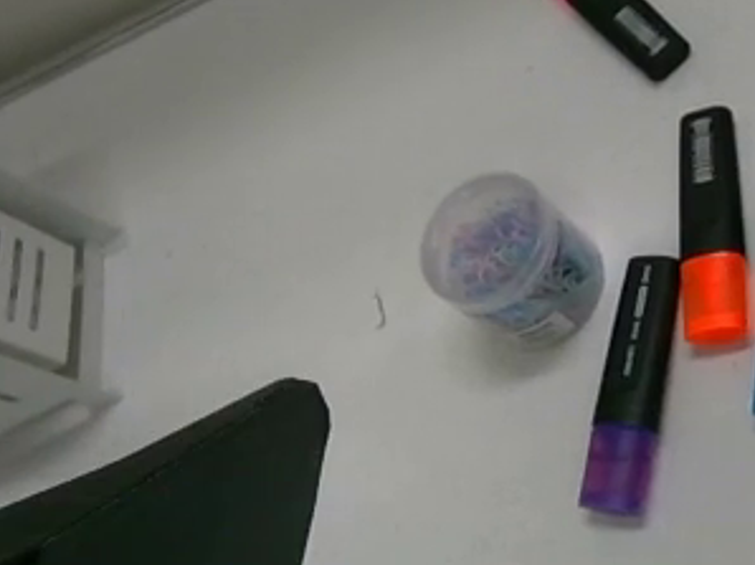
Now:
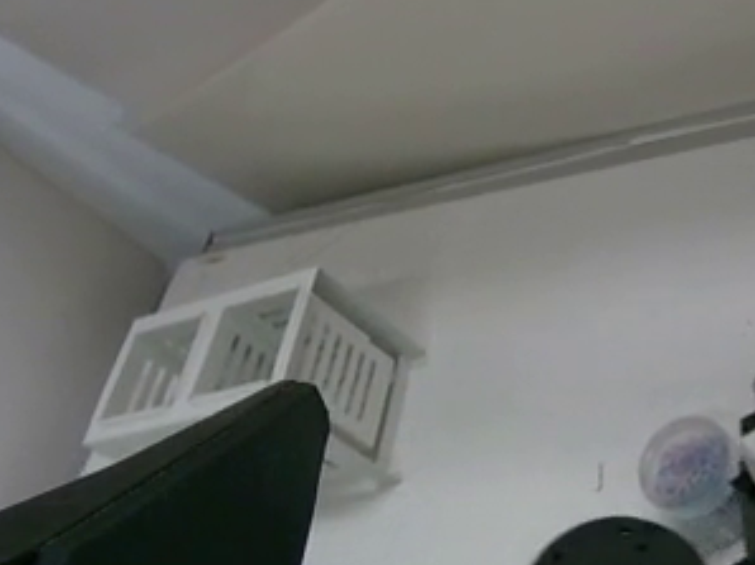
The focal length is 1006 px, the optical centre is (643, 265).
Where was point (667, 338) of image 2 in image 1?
[430, 120]
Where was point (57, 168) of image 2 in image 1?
out of view
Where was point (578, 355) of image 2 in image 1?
[320, 175]
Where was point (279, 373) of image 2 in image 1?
out of view
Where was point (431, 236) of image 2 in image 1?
[102, 95]
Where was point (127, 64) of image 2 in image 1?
out of view
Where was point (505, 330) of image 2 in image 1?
[219, 174]
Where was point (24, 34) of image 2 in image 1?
out of view
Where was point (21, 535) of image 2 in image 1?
on the gripper
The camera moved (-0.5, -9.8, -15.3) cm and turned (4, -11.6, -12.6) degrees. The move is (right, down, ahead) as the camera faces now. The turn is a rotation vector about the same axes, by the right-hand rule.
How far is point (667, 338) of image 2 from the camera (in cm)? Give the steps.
Same point in image 1: (430, 120)
Lens distortion: small
With the camera's turn undone = (430, 120) rotated by (-4, 11.6, 12.6) degrees = (664, 173)
Disparity in y = 173 − 338 = -165 px
Pixels from centre = 173 − 265 = -92 px
Depth = (focal length × move down − pixels from centre × move ahead) ÷ disparity = (1006 × (-9.8) − (-92) × (-15.3)) ÷ (-165) = (-9858.8 − 1407.6) ÷ (-165) = -11266.4 ÷ (-165) = 68.3 cm
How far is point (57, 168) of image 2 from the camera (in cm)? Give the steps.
Same point in image 1: out of view, so can't triangulate
Depth ≈ 101.5 cm
